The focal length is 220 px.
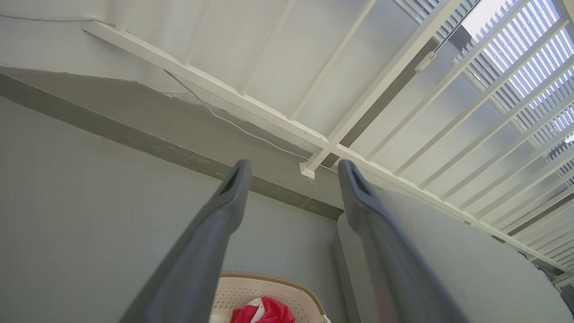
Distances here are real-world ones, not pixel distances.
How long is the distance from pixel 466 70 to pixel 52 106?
1.393m

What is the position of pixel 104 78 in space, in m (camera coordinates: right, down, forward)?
(-0.593, -0.249, 0.688)

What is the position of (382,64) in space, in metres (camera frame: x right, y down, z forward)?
(0.414, -0.391, 0.930)

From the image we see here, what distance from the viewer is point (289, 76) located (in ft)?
3.075

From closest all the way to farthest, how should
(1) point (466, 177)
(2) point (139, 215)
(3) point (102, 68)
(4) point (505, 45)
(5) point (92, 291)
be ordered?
(5) point (92, 291)
(2) point (139, 215)
(3) point (102, 68)
(4) point (505, 45)
(1) point (466, 177)

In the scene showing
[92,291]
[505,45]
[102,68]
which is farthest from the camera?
[505,45]

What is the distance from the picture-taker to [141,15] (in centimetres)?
62.0

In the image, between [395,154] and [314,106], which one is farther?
[395,154]

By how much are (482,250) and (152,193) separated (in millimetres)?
957

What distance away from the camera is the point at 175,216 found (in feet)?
1.903

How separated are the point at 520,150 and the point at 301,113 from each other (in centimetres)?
112.3

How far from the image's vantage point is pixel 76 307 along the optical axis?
0.361 meters

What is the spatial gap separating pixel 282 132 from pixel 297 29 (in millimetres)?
434

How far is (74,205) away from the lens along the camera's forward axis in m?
0.465

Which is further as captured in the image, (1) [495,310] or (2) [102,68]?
(2) [102,68]

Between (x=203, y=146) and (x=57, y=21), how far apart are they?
1.568 feet

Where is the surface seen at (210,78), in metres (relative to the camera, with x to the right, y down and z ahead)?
(-0.241, -0.244, 0.688)

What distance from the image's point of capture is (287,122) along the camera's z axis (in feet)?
2.564

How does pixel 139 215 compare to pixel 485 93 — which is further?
pixel 485 93

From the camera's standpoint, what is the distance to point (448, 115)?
1055 millimetres

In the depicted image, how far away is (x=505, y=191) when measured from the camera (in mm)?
1187

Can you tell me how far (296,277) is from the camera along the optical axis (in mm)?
649

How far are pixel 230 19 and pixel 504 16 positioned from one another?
0.936 metres
